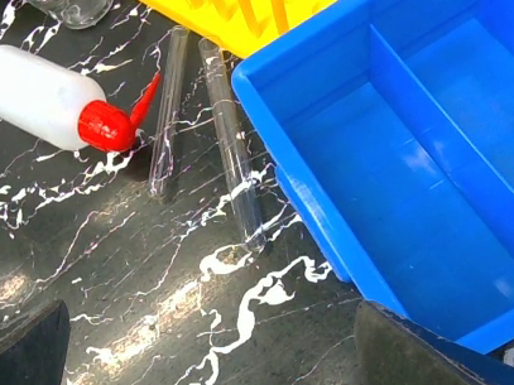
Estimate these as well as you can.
Along the gripper's pointing direction, would the blue bin at pixel (433, 116) lie beyond a 7 centimeters advance? Reply YES or NO. -> YES
lateral delta fingertips to the translucent white squeeze bottle at pixel (57, 104)
Reply in plain English. -> The TCP must translate sideways to align with the translucent white squeeze bottle at pixel (57, 104), by 11.5 centimeters to the left.
The red cap at pixel (105, 128) is on the left or the right of the end effector? Reply in plain English. -> To line up with the red cap at pixel (105, 128), the gripper must shift left.
How far should the end effector advance along its axis to be level with the red cap at pixel (105, 128)? Reply in plain English. -> Projected onto the approach axis, the distance from the fingertips to the red cap at pixel (105, 128) comes to 21.7 centimeters.
